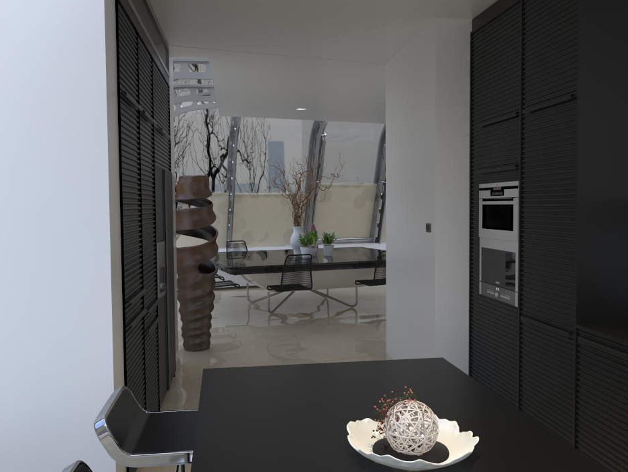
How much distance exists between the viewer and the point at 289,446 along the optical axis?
162cm

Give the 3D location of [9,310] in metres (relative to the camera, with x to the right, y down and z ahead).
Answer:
(-1.39, 0.34, 2.73)

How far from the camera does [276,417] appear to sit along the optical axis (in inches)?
72.7

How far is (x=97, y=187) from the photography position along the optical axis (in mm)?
2750

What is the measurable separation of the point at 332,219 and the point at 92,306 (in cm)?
918

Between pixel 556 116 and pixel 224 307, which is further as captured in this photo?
pixel 224 307

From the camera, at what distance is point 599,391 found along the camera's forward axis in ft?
10.0

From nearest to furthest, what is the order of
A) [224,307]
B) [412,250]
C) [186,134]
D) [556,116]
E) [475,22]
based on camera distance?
[556,116] → [475,22] → [412,250] → [224,307] → [186,134]

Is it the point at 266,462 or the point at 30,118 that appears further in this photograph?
the point at 30,118

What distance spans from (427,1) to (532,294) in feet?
6.87

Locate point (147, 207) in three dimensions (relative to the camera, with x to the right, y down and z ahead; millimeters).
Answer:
(-1077, -183, 3860)

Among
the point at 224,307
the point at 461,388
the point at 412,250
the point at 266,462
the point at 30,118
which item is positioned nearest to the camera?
the point at 266,462

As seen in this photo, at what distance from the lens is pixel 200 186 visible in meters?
6.13

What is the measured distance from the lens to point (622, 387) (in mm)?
2869

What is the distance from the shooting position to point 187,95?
8.66m

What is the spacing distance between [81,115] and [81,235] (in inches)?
21.6

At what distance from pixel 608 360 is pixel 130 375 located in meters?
2.45

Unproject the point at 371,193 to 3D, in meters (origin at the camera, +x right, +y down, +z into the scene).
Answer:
(1.14, -0.85, 11.95)

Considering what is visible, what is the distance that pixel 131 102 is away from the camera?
3.32 m

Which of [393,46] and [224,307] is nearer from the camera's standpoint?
[393,46]

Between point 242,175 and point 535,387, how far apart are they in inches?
315

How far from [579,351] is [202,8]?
329 cm

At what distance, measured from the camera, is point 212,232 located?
6.41 metres
